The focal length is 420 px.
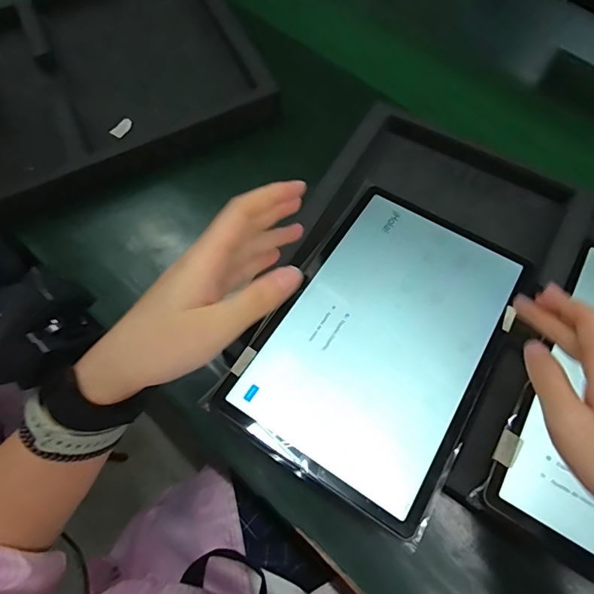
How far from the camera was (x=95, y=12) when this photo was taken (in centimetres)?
50.5

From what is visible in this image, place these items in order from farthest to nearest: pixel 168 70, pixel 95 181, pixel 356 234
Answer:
pixel 168 70 > pixel 95 181 > pixel 356 234

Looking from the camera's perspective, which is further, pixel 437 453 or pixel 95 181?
pixel 95 181

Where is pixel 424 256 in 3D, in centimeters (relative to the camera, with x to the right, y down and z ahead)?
(11.3, -3.6, 37.2)

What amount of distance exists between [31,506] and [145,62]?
456 millimetres

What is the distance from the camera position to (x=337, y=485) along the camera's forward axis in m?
0.287

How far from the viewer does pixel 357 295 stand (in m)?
0.355

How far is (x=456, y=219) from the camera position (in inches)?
15.46

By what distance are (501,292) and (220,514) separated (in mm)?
371

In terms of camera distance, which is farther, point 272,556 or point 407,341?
point 272,556

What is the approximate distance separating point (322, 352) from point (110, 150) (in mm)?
292

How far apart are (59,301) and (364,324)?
219 mm

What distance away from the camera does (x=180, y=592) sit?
29.6 cm

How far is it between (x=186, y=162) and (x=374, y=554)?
15.85 inches

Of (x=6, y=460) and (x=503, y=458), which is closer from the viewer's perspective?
(x=6, y=460)

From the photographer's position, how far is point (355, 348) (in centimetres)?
33.5

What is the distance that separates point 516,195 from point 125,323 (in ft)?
1.195

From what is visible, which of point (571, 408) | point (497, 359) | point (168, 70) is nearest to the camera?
point (571, 408)

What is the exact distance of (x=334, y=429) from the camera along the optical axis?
308 mm

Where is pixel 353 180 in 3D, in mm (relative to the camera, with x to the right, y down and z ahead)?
(54, -111, 403)

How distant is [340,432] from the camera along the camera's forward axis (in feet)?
1.009

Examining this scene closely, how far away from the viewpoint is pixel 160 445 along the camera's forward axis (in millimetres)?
1020

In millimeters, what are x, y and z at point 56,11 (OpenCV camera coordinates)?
(-290, -344, 508)
